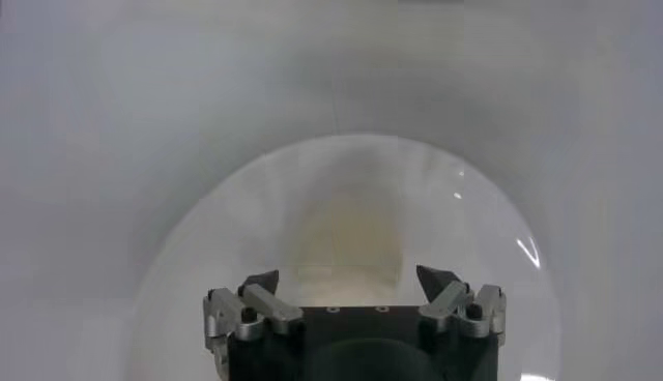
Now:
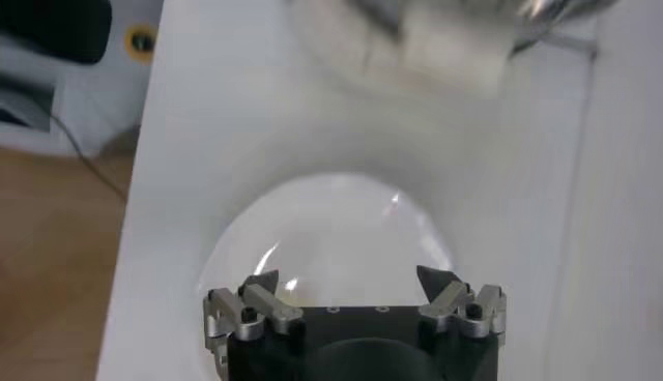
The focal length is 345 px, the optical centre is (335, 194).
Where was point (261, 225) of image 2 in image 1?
[227, 236]
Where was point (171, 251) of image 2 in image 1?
[81, 297]
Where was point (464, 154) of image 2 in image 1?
[543, 84]
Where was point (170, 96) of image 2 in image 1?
[42, 35]
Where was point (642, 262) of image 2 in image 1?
out of view
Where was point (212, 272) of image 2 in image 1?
[151, 328]
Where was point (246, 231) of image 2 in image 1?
[200, 250]
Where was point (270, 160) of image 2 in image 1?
[232, 127]
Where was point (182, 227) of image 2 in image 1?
[96, 255]
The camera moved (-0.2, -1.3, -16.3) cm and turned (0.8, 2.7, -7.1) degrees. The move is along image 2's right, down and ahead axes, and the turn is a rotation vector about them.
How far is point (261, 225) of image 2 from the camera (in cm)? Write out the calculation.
Match in image 1: (227, 236)
Lens distortion: small
Without the rotation = (227, 236) rotated by (-0.8, -2.7, 7.1) degrees = (204, 227)
Shift in x = 204 - 261 = -57 px
Pixels from centre = 204 - 335 = -131 px
Depth = (focal length * move right - pixels from centre * move ahead) / shift = (345 * (-0.2) - (-131) * (-16.3)) / (-57) = (-69 - 2135.3) / (-57) = -2204.3 / (-57) = 38.7 cm
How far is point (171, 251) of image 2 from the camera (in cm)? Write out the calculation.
Match in image 1: (81, 297)
Lens distortion: small
Without the rotation = (81, 297) rotated by (-0.8, -2.7, 7.1) degrees = (42, 272)
Shift in x = 42 - 171 = -129 px
Pixels from centre = 42 - 335 = -293 px
Depth = (focal length * move right - pixels from centre * move ahead) / shift = (345 * (-0.2) - (-293) * (-16.3)) / (-129) = (-69 - 4775.9) / (-129) = -4844.9 / (-129) = 37.6 cm
